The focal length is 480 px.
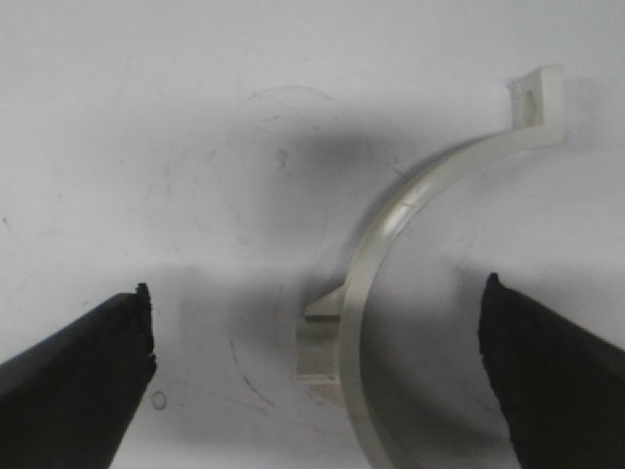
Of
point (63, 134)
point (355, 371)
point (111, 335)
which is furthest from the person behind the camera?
point (63, 134)

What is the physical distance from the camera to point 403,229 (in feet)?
0.48

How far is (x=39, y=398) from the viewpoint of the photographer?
67 millimetres

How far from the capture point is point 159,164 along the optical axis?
150 mm

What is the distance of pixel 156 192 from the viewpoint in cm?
15.0

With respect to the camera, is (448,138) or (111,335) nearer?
(111,335)

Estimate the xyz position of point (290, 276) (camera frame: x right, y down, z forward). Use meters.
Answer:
(-0.007, 0.020, 0.149)

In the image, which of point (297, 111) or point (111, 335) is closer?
point (111, 335)

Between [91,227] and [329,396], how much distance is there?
8.9 cm

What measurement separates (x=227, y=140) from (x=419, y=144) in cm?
5.9

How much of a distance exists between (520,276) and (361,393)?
0.06 metres

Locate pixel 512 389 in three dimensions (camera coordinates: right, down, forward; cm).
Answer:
(3.8, 3.4, 9.3)

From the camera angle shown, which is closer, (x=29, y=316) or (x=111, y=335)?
(x=111, y=335)

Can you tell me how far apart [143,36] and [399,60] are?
0.261ft

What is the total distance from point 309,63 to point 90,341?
102mm

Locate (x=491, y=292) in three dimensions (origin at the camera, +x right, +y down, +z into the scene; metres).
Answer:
(0.038, 0.017, 0.103)

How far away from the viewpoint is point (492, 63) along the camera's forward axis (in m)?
0.15

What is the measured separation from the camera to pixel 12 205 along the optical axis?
0.15 meters

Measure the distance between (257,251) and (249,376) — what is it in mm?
39

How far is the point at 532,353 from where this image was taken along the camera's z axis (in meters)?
0.09

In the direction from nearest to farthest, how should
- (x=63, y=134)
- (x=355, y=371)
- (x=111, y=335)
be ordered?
(x=111, y=335)
(x=355, y=371)
(x=63, y=134)

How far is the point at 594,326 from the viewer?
146mm

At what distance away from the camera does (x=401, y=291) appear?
0.15m
